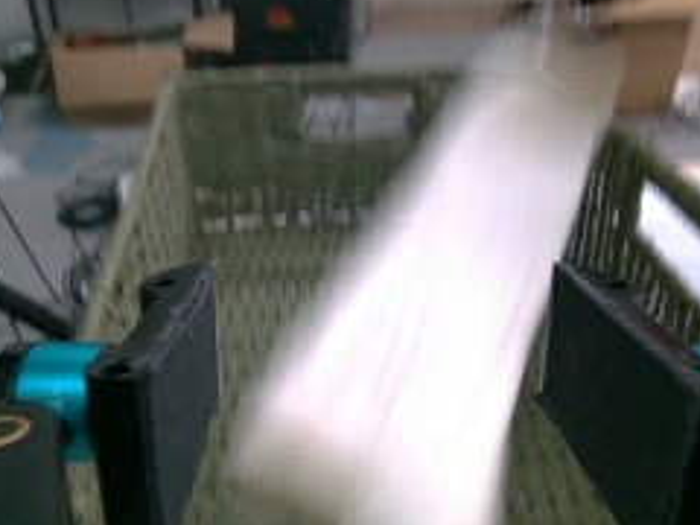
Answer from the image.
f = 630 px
camera to the spot at pixel (383, 88) distance pls
Give it in mm. Tell me briefly.
Answer: I'd say 439 millimeters.
Does the spot at pixel (211, 80) lie farther from the camera than the spot at pixel (1, 456)? Answer yes or no.
Answer: yes
How far from the camera would you say the spot at pixel (91, 24) is, in mm? Tell me briefly.
Answer: It's about 2853 millimeters away.
What depth would a depth sensor at the camera report for the spot at pixel (24, 223), in mm? Tell me briefly.
Answer: Looks like 1822 millimeters.
depth of the spot at pixel (640, 123)
Give it in mm. Tell me briefly.
Answer: That's 2476 millimeters.
Distance of the spot at pixel (258, 316) from the lens, in mm? Tell me briefly.
Answer: About 388 millimeters.
